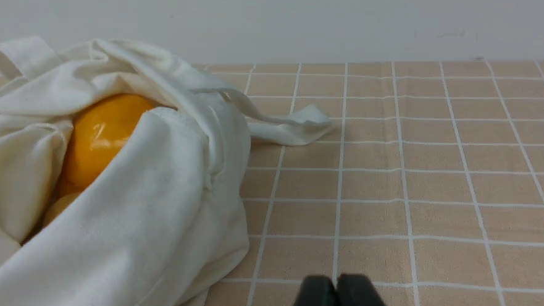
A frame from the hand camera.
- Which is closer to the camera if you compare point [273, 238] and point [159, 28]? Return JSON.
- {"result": "point [273, 238]"}
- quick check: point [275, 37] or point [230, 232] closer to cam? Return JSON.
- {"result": "point [230, 232]"}
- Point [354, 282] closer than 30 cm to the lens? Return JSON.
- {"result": true}
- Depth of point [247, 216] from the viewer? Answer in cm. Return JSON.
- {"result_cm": 38}
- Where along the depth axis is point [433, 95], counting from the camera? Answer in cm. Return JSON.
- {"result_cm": 49}
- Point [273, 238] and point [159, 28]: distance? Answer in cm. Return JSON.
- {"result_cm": 29}
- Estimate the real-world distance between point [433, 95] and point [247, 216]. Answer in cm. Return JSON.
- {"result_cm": 22}
